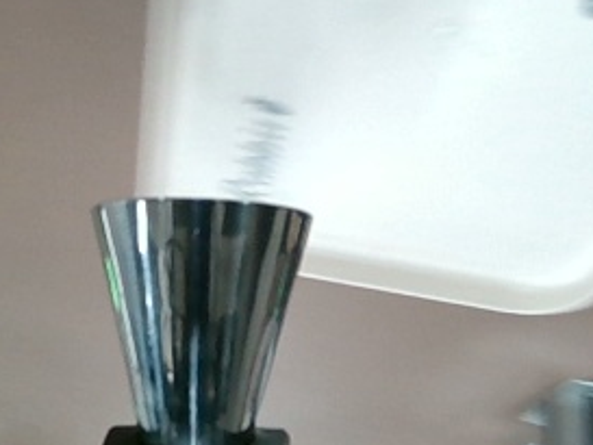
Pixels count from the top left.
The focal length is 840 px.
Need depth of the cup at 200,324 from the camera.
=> 14.7 centimetres
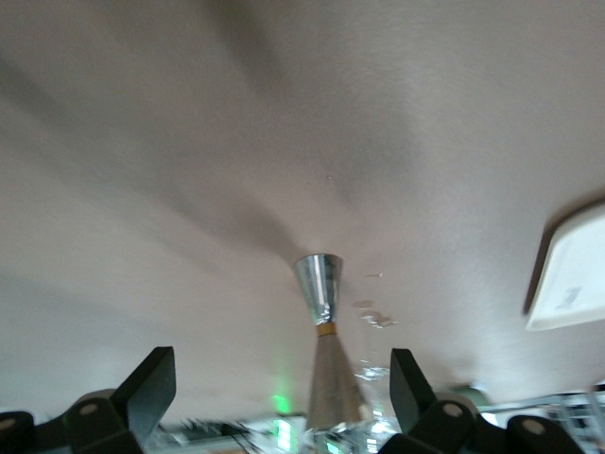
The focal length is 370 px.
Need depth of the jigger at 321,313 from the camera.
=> 26.9 centimetres
